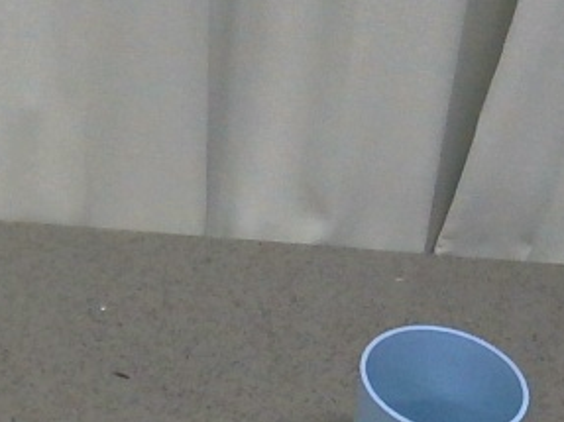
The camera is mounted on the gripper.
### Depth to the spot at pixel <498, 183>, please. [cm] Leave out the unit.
63.9

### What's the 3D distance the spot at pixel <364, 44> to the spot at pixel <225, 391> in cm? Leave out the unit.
27.1

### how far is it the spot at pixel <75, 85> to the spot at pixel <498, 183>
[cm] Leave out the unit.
34.0

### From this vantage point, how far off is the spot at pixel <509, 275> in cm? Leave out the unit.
66.0

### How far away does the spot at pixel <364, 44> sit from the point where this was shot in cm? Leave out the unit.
58.8

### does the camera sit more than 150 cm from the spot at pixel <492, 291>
Nope.

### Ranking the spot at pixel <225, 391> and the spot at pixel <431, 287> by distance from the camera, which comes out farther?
spot at pixel <431, 287>

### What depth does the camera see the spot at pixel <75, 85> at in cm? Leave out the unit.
60.3

